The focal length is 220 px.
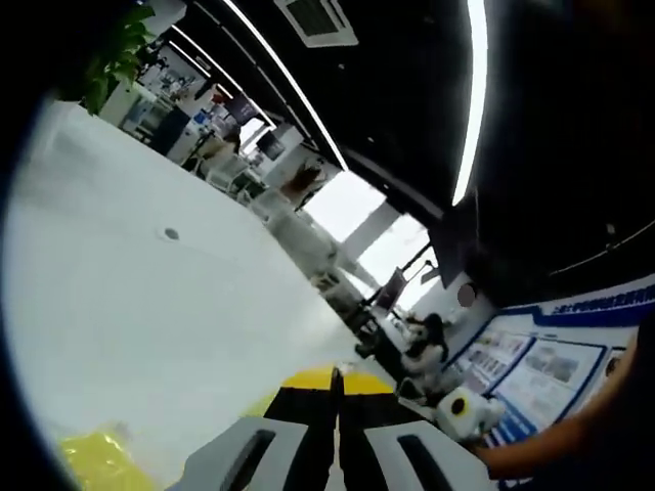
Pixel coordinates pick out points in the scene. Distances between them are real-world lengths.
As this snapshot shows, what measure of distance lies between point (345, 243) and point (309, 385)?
501.4 centimetres

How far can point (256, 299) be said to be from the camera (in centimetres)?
50.2

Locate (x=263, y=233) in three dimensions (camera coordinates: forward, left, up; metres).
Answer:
(1.010, 0.366, 0.167)

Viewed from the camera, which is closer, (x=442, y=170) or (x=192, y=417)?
(x=192, y=417)

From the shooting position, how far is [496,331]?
2.94 metres

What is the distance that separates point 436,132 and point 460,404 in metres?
3.10

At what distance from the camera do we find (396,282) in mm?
1080

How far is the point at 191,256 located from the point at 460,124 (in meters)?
2.81

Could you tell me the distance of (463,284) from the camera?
4.16 m

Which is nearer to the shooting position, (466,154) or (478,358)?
(466,154)

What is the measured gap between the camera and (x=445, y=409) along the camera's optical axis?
0.22 m

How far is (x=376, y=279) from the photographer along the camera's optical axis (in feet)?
15.66

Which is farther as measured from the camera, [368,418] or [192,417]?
[192,417]

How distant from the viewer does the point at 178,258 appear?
347 mm

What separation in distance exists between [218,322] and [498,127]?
258.8 cm

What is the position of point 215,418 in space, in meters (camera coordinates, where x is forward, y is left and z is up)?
(0.178, 0.144, -0.177)

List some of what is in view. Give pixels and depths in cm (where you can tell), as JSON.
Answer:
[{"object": "desk", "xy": [154, 307], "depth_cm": 22.1}, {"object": "yellow block", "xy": [97, 460]}]

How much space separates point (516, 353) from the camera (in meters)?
1.88
